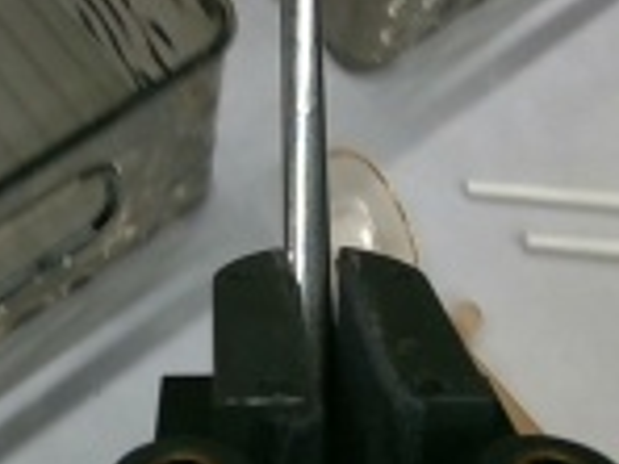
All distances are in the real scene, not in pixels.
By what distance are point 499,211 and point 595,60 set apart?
5.9 centimetres

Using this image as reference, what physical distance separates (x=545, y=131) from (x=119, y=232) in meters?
0.126

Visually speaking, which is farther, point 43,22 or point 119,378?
point 43,22

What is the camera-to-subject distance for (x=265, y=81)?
26.1 cm

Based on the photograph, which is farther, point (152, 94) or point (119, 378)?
point (119, 378)

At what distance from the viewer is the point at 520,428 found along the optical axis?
0.226m

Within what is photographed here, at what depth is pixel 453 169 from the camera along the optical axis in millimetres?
257

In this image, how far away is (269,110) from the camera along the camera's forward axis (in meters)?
0.257

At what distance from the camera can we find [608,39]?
0.915 ft

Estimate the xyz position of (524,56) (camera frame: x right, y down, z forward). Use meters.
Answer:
(0.062, -0.051, 0.273)

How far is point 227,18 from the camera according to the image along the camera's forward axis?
0.573 feet

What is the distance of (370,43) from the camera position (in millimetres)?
249

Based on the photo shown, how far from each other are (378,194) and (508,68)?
0.187 ft

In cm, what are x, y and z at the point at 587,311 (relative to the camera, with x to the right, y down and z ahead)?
(7.3, 2.1, 24.5)

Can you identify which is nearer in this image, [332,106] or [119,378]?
[119,378]

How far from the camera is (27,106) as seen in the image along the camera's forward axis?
246 millimetres

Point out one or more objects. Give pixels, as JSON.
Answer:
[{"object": "rod", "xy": [299, 31]}]

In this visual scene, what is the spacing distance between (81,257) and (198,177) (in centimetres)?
3.5
